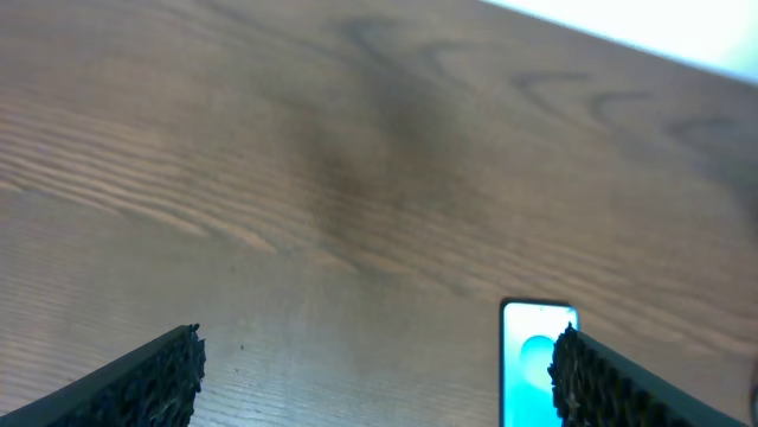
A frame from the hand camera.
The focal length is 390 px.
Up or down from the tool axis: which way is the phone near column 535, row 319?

down

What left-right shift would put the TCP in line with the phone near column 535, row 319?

0.143 m to the right

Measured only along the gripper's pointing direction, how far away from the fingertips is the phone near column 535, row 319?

roughly 0.205 m

